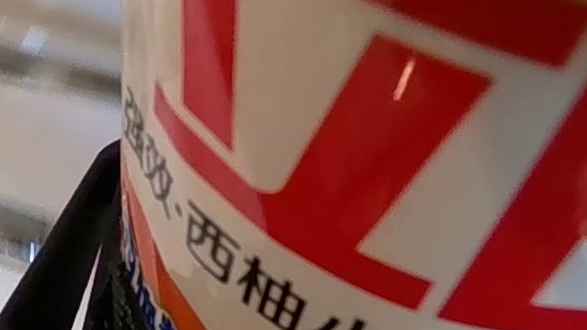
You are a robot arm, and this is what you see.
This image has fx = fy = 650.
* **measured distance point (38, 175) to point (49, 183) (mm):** 13
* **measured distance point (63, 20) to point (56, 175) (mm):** 139
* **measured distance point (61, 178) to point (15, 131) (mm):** 60
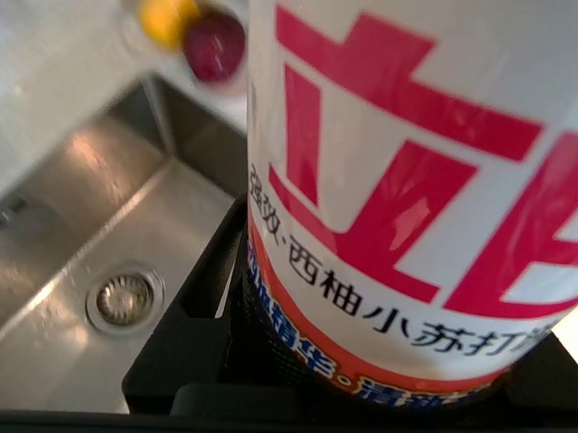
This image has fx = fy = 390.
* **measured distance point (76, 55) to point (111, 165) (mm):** 151
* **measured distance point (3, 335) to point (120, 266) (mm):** 181
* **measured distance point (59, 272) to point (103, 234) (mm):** 85
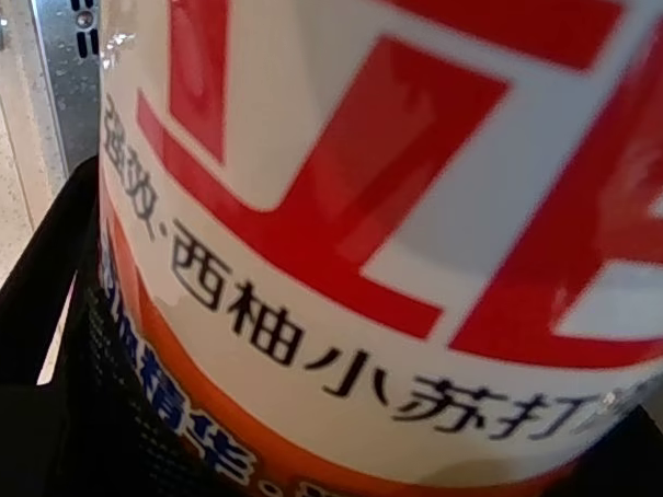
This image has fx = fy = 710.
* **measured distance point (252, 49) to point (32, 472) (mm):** 48
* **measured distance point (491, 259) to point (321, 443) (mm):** 22
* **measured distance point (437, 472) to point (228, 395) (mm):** 19
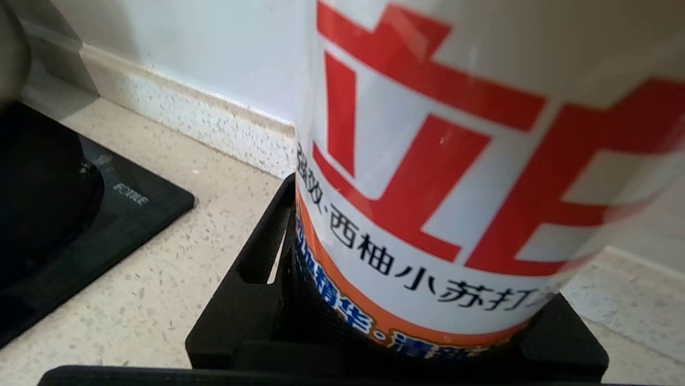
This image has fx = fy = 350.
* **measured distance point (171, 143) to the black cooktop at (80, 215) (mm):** 97
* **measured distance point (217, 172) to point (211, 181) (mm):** 11
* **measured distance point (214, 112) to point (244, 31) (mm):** 64
